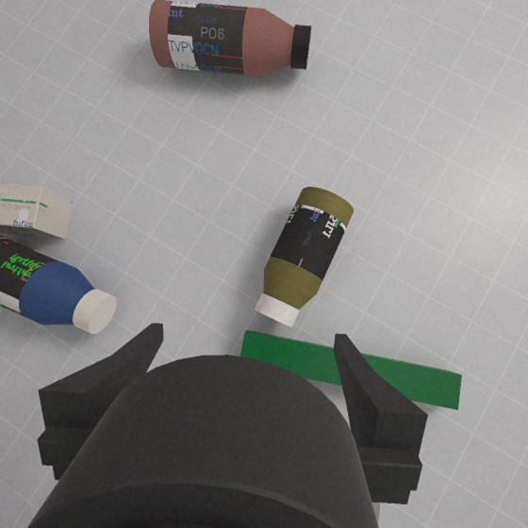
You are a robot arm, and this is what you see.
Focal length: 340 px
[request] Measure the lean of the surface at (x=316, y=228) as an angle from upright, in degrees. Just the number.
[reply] 86
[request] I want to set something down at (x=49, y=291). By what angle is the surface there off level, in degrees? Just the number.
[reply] 25
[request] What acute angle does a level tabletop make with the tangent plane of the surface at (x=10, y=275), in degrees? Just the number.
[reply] 9
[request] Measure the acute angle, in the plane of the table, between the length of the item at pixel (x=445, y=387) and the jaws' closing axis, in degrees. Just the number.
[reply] 8
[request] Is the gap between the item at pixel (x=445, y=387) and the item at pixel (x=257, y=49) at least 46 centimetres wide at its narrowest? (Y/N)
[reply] N.
